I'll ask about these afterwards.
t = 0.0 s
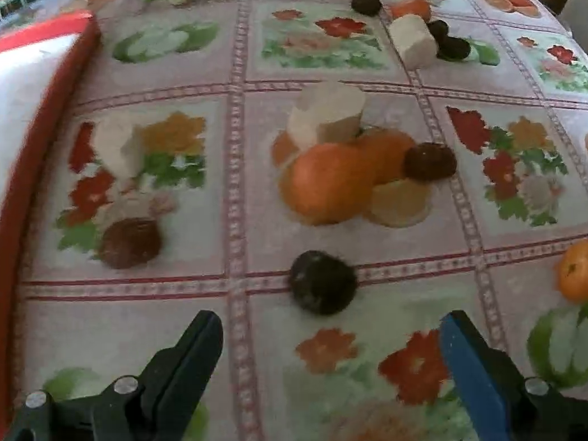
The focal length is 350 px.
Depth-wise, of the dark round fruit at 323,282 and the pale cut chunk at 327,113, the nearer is the dark round fruit.
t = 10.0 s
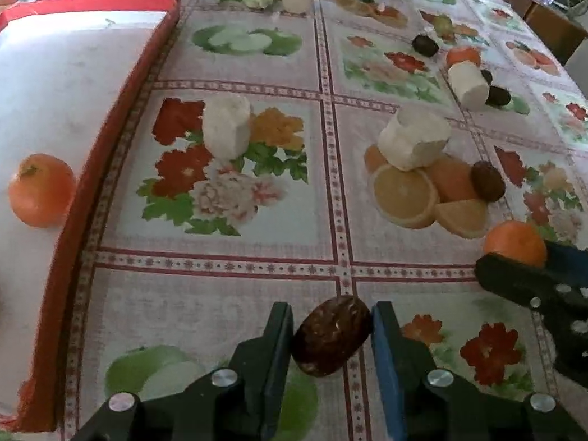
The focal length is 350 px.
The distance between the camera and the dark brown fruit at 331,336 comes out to 109 millimeters.
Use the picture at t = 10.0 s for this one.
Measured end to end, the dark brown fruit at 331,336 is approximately 32 millimeters.
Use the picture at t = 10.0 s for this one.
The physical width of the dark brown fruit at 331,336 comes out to 20 millimeters.
